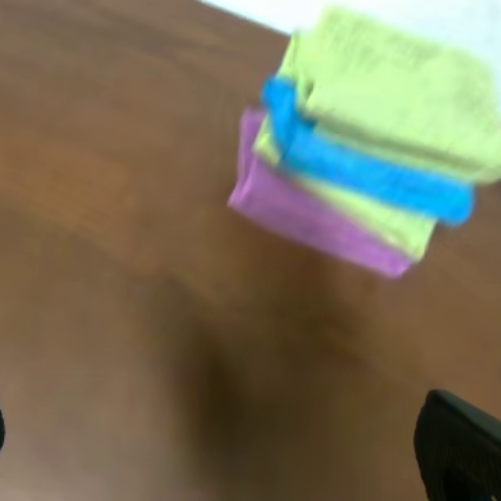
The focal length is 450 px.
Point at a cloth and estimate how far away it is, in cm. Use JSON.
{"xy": [422, 192], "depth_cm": 32.4}
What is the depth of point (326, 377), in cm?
33.2
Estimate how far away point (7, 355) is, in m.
0.307
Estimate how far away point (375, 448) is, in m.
0.313
